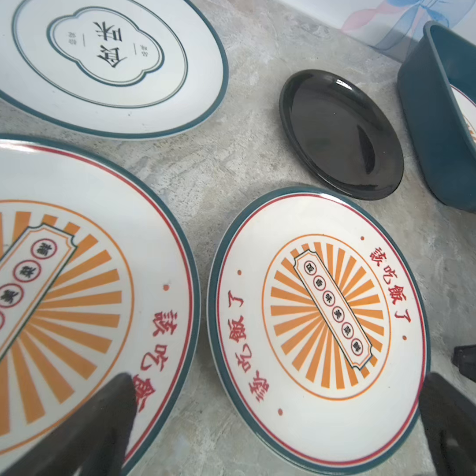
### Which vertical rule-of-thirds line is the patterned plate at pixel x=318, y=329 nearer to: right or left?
right

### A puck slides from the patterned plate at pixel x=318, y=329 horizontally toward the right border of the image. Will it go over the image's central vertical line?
no

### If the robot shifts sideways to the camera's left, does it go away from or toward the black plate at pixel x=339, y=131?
away from

